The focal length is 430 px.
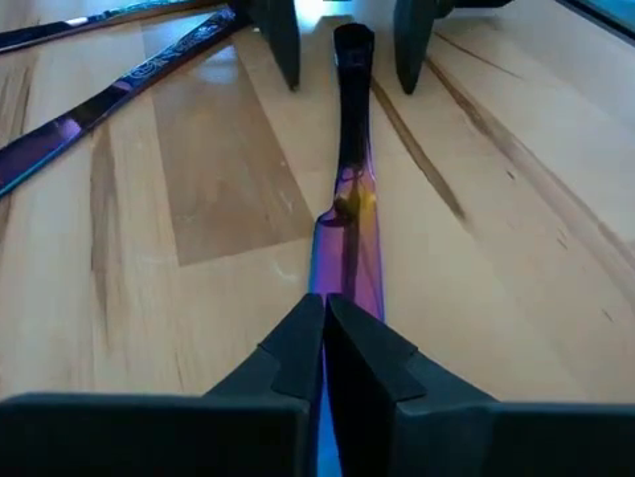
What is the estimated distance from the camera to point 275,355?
70 mm

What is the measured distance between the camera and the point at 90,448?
3.4 centimetres

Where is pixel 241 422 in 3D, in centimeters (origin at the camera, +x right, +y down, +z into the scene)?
(-0.6, 1.5, 3.4)

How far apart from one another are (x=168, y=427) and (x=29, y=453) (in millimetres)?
12

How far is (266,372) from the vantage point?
0.212ft

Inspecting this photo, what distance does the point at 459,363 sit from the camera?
12.3cm

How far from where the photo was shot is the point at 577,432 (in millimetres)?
36

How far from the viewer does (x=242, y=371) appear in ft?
0.21

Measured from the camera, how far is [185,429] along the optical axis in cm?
3.4

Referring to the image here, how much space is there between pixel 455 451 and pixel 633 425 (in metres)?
0.01

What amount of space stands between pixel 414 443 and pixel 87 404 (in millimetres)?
38

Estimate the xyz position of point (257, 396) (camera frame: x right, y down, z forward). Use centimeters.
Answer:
(-0.8, 2.2, 5.8)

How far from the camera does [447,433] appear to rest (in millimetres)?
45

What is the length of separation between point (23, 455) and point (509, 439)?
41mm

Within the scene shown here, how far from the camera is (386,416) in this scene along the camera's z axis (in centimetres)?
6.1

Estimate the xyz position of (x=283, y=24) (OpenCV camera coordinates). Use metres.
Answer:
(-0.014, -0.087, 0.174)
